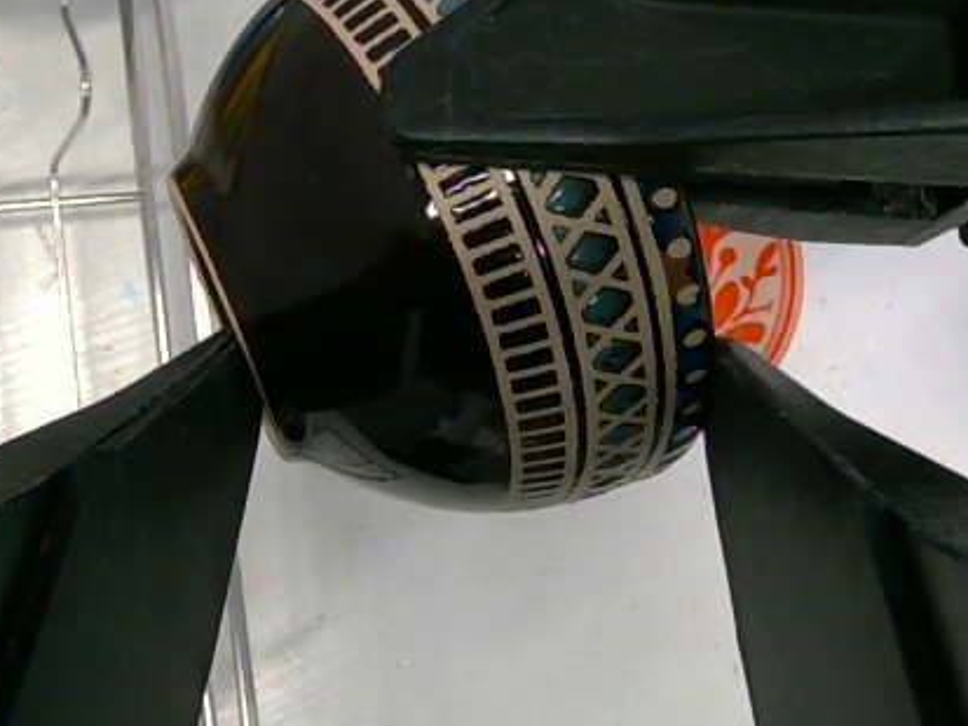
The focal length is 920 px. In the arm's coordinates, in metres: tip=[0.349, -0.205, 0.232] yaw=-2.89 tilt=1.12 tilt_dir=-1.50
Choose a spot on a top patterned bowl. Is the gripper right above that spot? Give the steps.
Top patterned bowl: at (472, 338)
Spot straight below the gripper: (487, 353)
Gap right in the image ≈ -0.009 m
Gap up in the image ≈ -0.001 m
Image right, in the arm's axes = (cos(yaw), sin(yaw)) = (cos(-2.89), sin(-2.89)) = (-0.969, -0.249)
Image up, in the arm's axes = (-sin(yaw), cos(yaw)) = (0.249, -0.969)
Move = gap right × image right + gap up × image up = -0.009 × (-0.969, -0.249) + (-0.001) × (0.249, -0.969) = (0.008, 0.003) m
Target = tip + move = (0.349, -0.205) + (0.008, 0.003) = (0.357, -0.202) m
Length of the move = √(0.008² + 0.003²) = 0.009 m
Lined up (within 0.02 m)? 0.009 < 0.02, so yes
